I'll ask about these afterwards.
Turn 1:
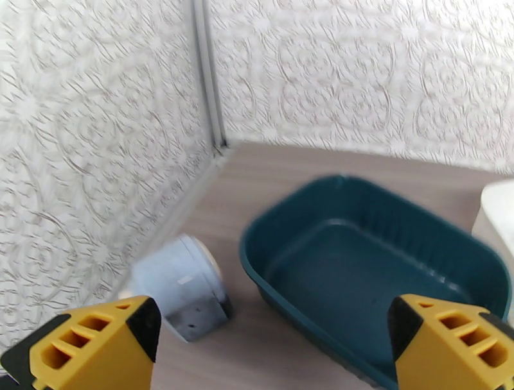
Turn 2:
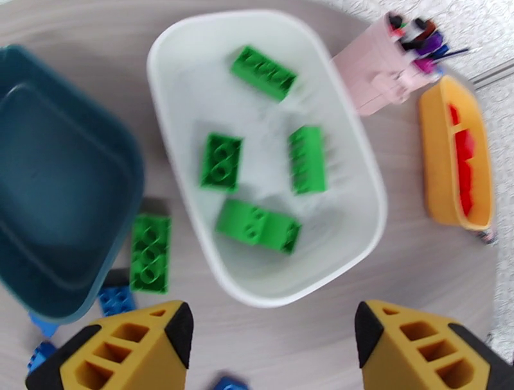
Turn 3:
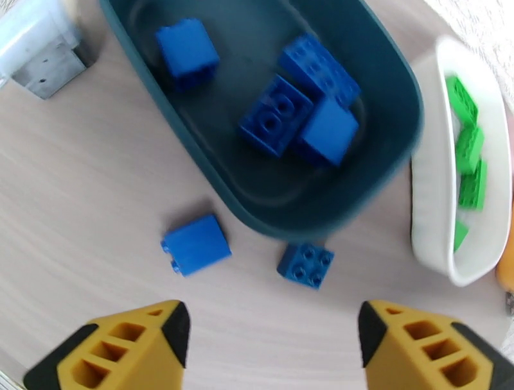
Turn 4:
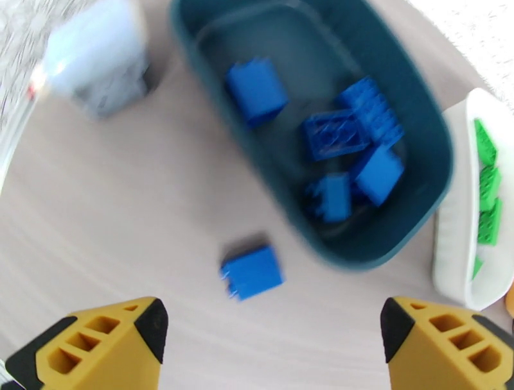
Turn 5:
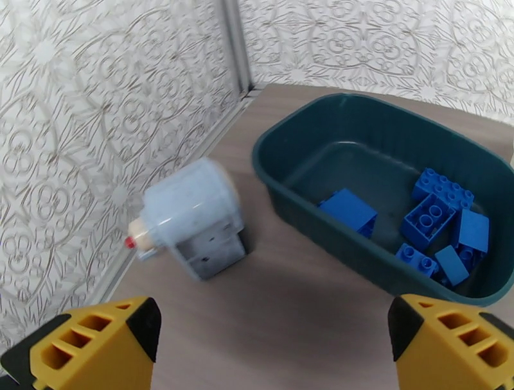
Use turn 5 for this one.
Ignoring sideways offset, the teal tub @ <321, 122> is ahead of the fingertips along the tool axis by 23.2cm.
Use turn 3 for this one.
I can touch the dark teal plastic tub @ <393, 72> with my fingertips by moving 9.6cm to the right, 8.4cm up and 13.7cm forward.
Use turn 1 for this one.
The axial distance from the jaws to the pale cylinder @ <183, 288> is 6.8cm.
